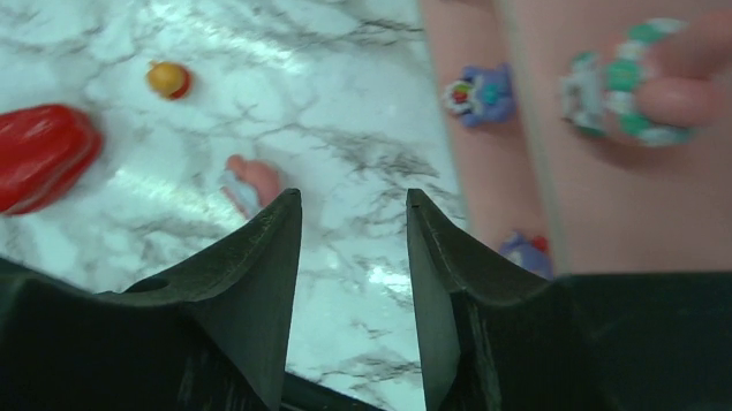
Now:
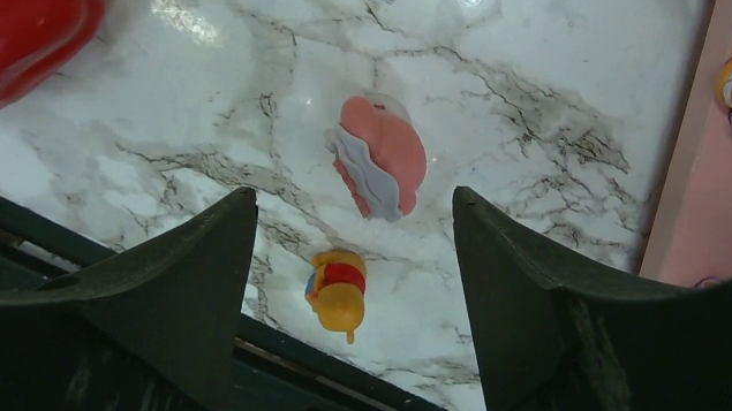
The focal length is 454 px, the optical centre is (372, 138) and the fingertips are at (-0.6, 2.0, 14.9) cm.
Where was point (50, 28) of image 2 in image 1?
[72, 148]
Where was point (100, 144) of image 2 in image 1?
[104, 225]
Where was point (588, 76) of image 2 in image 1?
[383, 121]
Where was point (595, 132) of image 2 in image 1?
[404, 155]
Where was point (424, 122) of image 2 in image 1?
[293, 171]
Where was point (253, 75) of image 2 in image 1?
[187, 164]
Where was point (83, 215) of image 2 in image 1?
[96, 277]
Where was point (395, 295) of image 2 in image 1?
[310, 303]
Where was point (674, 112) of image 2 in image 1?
[450, 131]
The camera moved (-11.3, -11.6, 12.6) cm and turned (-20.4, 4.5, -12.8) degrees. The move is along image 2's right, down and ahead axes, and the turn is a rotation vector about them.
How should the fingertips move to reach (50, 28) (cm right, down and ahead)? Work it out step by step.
Match in image 1: (72, 148)
Lens distortion: small
Without the rotation = (72, 148) rotated by (20.4, -4.5, 12.8) degrees = (13, -107)
Parallax in y = -107 - 28 = -135 px
Pixels from centre = -107 - 138 = -245 px
Depth = (focal length * move down - pixels from centre * move ahead) / parallax = (454 * (-11.6) - (-245) * 12.6) / (-135) = (-5266.4 - (-3087)) / (-135) = -2179.4 / (-135) = 16.1 cm
Right of the camera: about -11.6 cm
Down from the camera: about -4.0 cm
From the fingertips = (right, down, depth) - fingertips = (-11.6, -4.0, 16.1) - (-0.6, 2.0, 14.9) = (-11.0, -6.0, 1.2) cm
Between the fingers? no
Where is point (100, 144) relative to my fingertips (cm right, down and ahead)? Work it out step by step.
Match in image 1: (104, 225)
Lens distortion: small
Without the rotation = (104, 225) rotated by (20.4, -4.5, 12.8) degrees = (52, -8)
Parallax in y = -8 - 144 = -152 px
Pixels from centre = -8 - 138 = -146 px
Depth = (focal length * move down - pixels from centre * move ahead) / parallax = (454 * (-11.6) - (-146) * 12.6) / (-152) = (-5266.4 - (-1839.6)) / (-152) = -3426.8 / (-152) = 22.5 cm
Right of the camera: about -13.6 cm
Down from the camera: about 0.3 cm
From the fingertips = (right, down, depth) - fingertips = (-13.6, 0.3, 22.5) - (-0.6, 2.0, 14.9) = (-13.0, -1.7, 7.6) cm
Between the fingers? no
